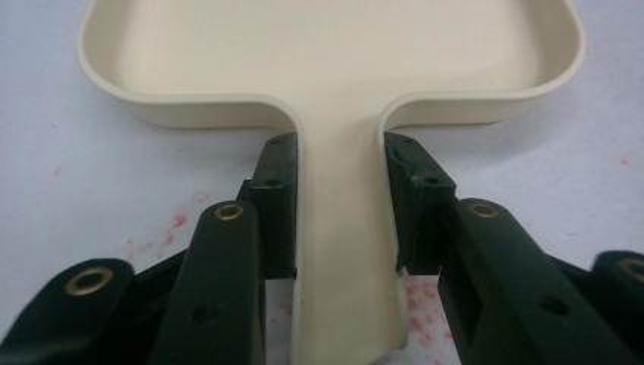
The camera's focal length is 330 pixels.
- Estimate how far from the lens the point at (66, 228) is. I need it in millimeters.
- 110 millimeters.
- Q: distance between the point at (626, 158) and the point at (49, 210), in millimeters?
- 205 millimeters.
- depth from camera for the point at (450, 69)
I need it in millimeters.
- 122 millimeters.
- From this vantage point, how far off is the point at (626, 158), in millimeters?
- 119 millimeters.
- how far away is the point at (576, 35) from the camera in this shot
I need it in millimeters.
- 105 millimeters.
